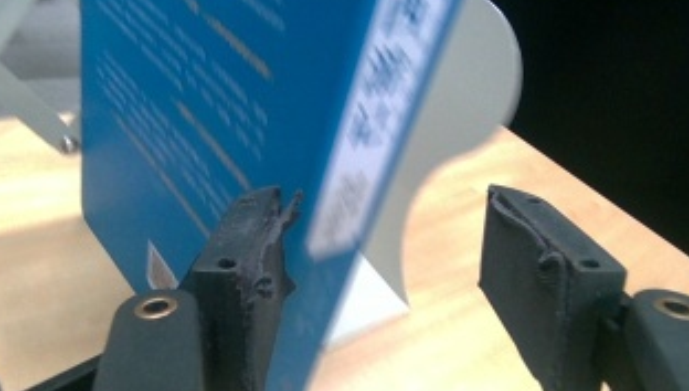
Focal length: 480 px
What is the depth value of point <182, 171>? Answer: 17.1 cm
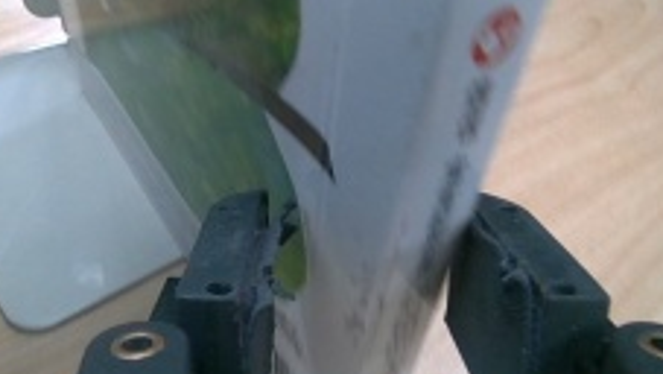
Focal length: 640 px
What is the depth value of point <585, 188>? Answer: 23.8 cm
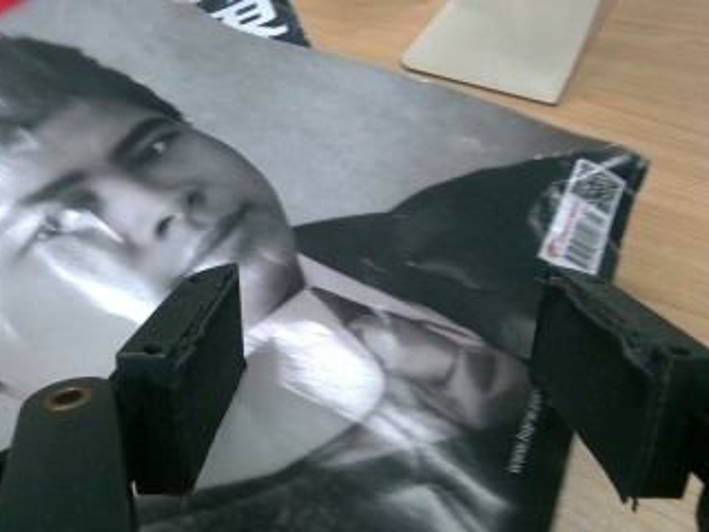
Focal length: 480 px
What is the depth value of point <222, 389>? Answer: 8.8 cm
